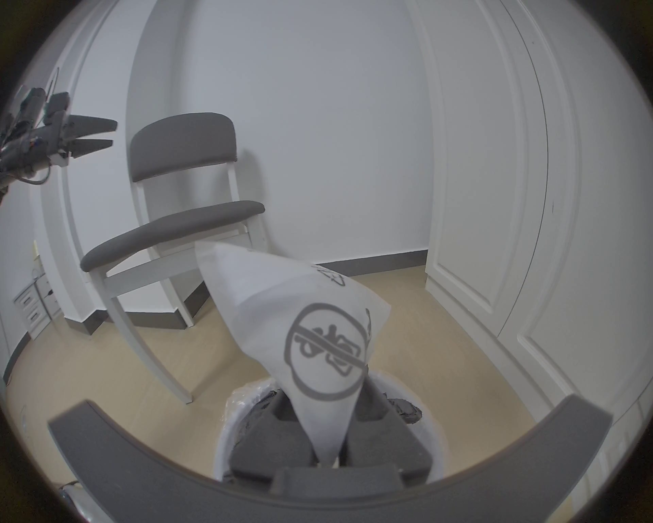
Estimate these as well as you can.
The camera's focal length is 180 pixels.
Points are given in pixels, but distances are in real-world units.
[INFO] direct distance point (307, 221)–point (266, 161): 31.3 centimeters.
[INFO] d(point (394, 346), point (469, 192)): 49.9 centimeters.
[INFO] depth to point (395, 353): 46.3 centimeters.
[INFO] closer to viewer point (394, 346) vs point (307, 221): Point (394, 346).
